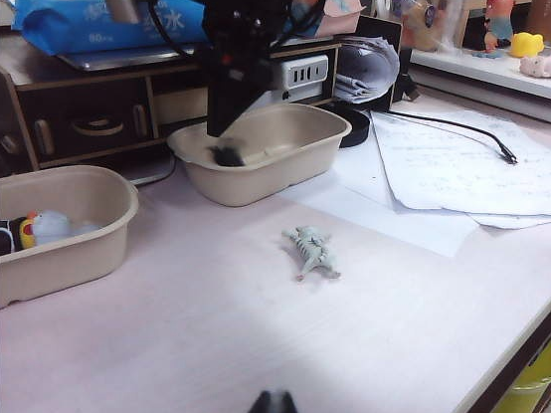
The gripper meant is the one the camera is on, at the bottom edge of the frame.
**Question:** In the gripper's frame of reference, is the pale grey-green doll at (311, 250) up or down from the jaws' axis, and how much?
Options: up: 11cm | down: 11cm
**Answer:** down: 11cm

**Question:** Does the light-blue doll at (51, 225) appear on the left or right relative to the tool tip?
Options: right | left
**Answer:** left

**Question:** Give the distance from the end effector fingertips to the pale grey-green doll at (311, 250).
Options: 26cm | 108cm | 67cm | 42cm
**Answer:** 26cm

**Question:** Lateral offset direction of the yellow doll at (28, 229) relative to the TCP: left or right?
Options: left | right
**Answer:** left

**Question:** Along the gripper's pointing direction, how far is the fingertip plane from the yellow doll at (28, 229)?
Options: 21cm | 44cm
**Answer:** 21cm

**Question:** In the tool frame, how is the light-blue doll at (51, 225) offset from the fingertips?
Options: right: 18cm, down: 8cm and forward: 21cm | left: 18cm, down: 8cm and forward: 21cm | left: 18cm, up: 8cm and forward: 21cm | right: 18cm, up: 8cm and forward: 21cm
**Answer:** left: 18cm, down: 8cm and forward: 21cm

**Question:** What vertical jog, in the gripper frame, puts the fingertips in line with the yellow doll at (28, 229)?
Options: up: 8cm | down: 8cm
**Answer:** down: 8cm

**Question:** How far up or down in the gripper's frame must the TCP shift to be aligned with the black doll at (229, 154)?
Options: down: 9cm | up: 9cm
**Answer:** down: 9cm

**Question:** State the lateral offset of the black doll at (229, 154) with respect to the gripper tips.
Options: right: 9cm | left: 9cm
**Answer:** left: 9cm

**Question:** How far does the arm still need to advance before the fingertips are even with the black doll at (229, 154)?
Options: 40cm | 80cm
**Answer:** 40cm

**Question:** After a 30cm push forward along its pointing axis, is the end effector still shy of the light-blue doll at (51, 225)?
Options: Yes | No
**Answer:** No

